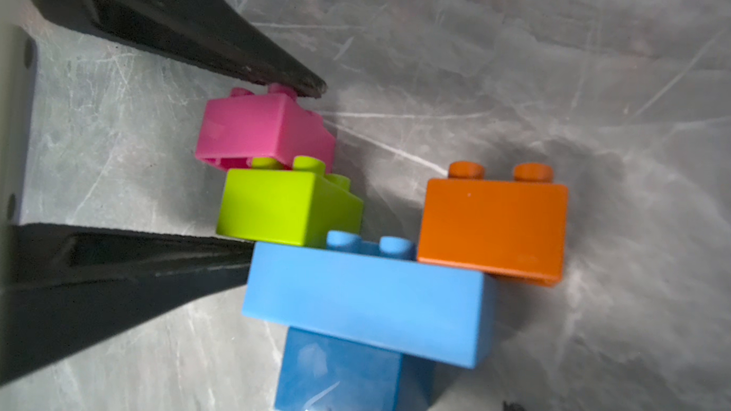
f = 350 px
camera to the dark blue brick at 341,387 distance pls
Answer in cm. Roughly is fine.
It's roughly 8 centimeters from the lens.

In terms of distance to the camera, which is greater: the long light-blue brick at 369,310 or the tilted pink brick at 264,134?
The tilted pink brick is more distant.

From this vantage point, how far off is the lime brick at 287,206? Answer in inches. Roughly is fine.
Maybe 4 inches.

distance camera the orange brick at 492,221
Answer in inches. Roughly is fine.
It's about 3 inches away.

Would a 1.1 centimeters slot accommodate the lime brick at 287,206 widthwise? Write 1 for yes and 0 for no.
0

